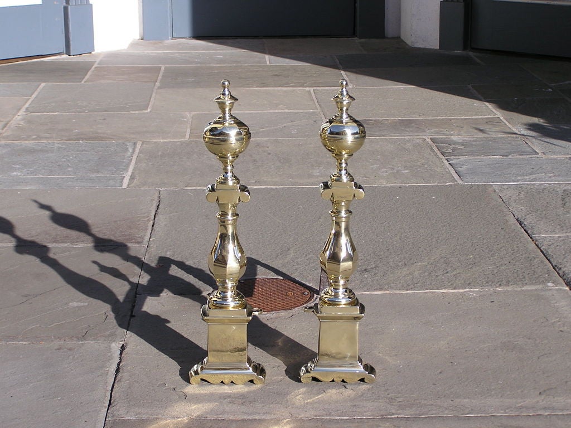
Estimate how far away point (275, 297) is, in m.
4.098
